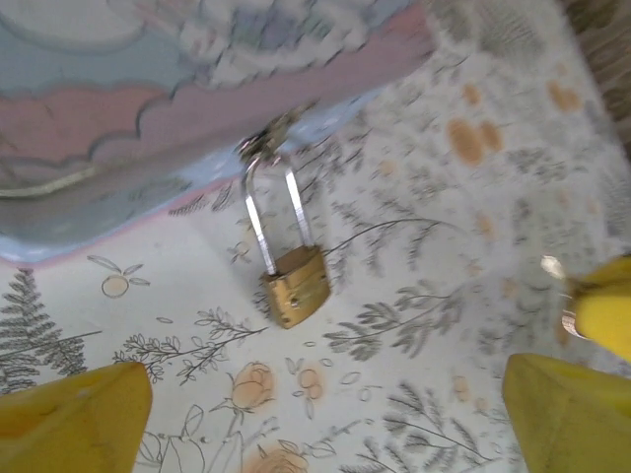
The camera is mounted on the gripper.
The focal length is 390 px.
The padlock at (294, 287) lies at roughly 156 mm from the camera.
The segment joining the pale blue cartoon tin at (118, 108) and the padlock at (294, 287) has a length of 94 mm.
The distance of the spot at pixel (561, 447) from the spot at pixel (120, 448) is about 90 mm.
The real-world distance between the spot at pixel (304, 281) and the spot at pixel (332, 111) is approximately 71 mm.
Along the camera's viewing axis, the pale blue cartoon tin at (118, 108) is 82 mm out.
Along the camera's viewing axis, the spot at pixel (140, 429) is 91 mm out.
